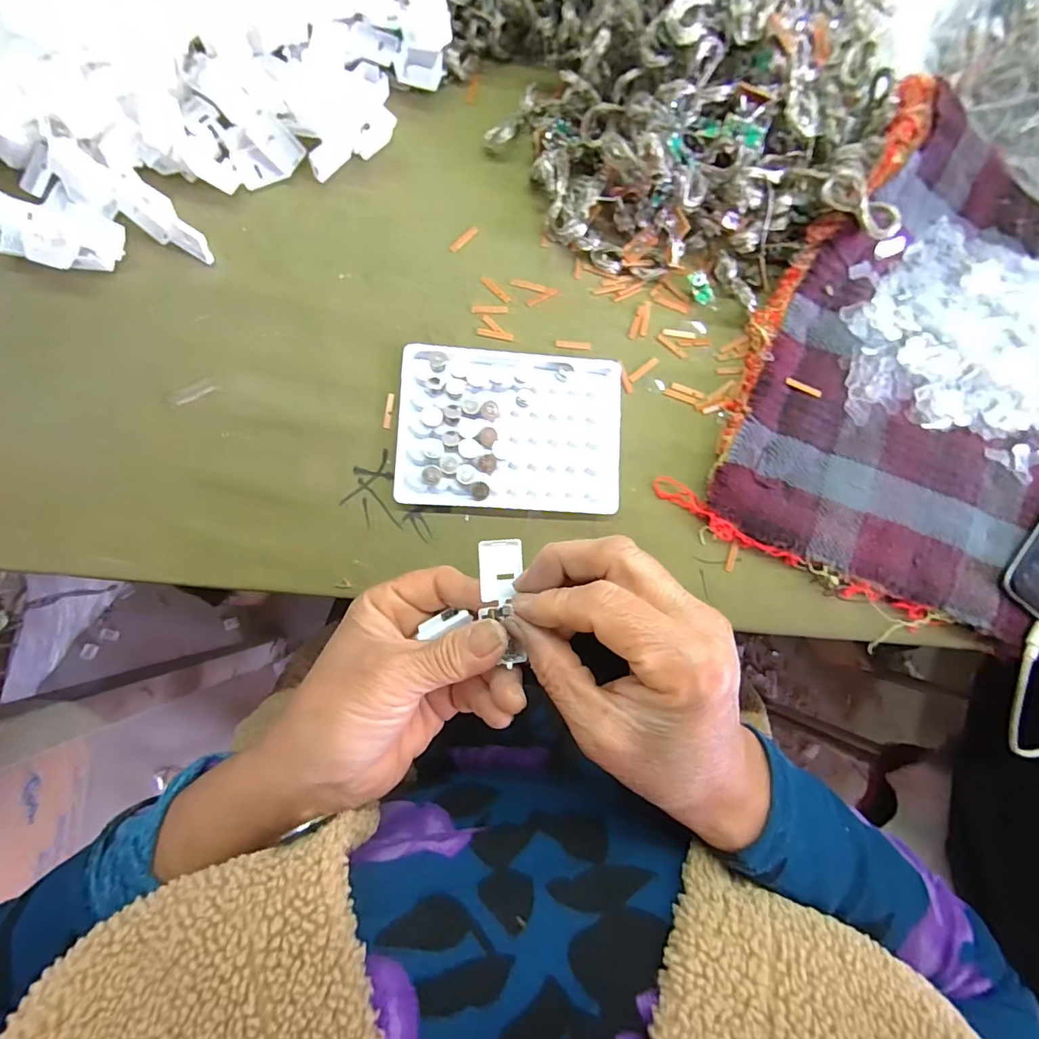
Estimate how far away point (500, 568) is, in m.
0.226
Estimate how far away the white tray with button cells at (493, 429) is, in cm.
29.8
